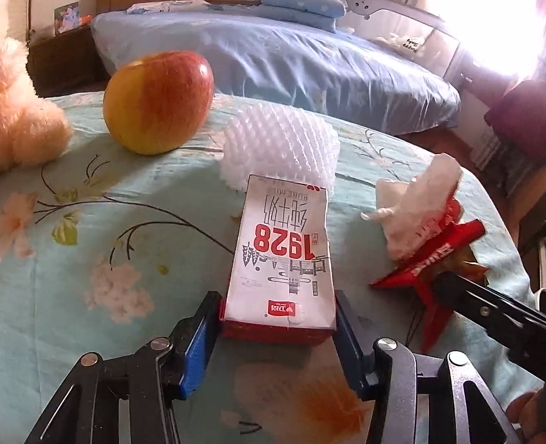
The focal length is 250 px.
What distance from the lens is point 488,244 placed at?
20.4 cm

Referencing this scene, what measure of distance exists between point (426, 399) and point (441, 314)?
0.170 feet

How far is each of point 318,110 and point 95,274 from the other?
0.41 meters

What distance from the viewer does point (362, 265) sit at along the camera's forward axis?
0.15 meters

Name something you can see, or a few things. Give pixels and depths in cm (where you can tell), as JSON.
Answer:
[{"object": "bag", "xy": [437, 262], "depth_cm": 11.8}, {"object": "apple", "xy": [158, 102], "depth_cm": 14.2}, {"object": "white foam fruit net", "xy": [281, 147]}]

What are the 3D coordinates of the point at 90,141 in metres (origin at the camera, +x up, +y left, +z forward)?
(0.077, 0.169, 0.183)

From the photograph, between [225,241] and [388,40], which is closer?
[225,241]

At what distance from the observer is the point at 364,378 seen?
6.4 cm

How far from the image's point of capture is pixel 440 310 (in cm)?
11.6

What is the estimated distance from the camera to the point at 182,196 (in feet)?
0.53

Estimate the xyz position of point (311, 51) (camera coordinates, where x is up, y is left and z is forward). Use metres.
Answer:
(0.314, -0.070, 0.388)

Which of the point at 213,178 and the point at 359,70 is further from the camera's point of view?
the point at 359,70

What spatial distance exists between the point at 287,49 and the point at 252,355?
1.429 feet

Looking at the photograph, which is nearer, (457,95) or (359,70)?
(359,70)

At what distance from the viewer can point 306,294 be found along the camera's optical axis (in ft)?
0.34

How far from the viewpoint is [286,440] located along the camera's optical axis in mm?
83

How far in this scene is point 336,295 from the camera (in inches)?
4.17

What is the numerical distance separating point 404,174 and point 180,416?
0.912 ft
